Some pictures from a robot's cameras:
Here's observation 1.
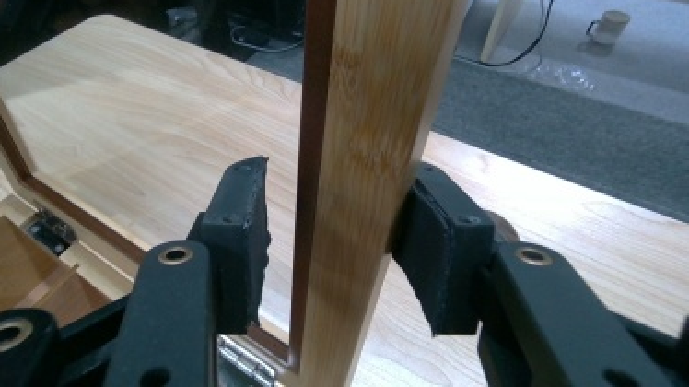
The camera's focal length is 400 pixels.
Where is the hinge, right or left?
left
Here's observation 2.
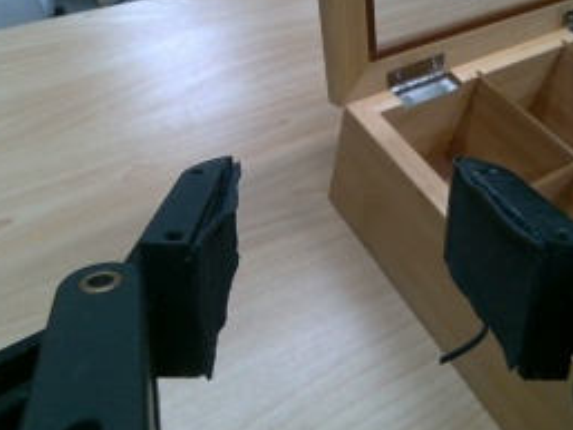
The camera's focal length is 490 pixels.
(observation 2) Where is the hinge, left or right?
right
